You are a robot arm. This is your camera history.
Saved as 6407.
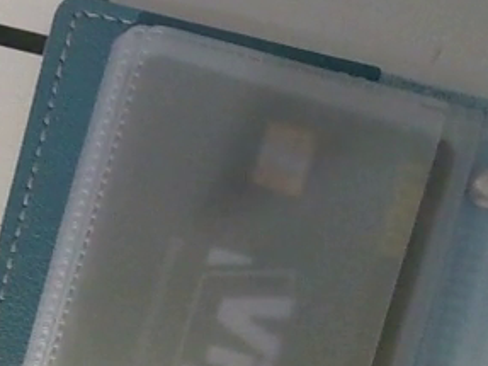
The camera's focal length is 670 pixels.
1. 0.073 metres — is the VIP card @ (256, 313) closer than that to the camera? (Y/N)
N
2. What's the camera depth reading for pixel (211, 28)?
I'd say 0.124 metres.
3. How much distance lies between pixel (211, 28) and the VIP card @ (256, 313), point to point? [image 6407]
They're about 0.052 metres apart.
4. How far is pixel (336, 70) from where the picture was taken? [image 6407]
Its depth is about 0.125 metres.
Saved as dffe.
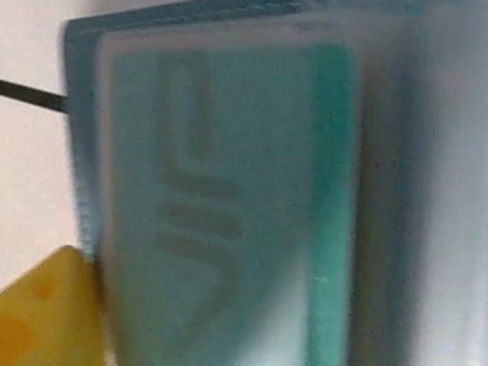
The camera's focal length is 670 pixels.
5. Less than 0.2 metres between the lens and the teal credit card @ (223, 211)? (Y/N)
Y
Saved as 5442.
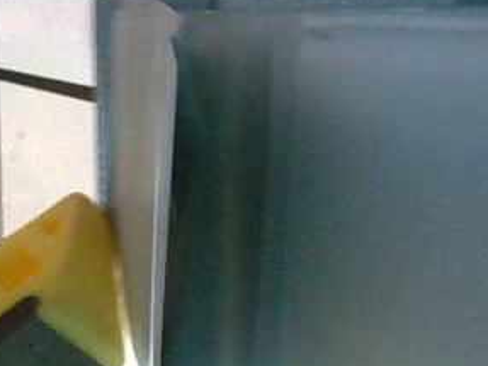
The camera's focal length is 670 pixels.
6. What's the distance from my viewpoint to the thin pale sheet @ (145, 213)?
Estimated at 0.128 metres.
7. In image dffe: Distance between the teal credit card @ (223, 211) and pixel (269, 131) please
Just about 0.016 metres.
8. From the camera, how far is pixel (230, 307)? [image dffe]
The depth is 0.111 metres.
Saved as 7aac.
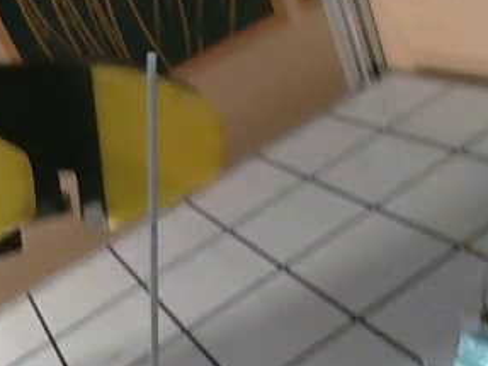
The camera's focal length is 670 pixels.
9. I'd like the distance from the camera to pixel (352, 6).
Somewhere near 0.877 metres.
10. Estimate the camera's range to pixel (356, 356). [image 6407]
0.115 metres.
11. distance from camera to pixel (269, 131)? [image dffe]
The depth is 0.100 metres.
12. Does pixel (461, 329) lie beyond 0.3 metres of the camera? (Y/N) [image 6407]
N
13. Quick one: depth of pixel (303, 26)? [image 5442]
I'd say 0.113 metres.
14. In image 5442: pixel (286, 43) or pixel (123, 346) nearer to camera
The nearer one is pixel (286, 43).
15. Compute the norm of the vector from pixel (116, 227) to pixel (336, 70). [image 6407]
Roughly 0.048 metres.
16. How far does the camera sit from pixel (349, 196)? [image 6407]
About 0.116 metres.
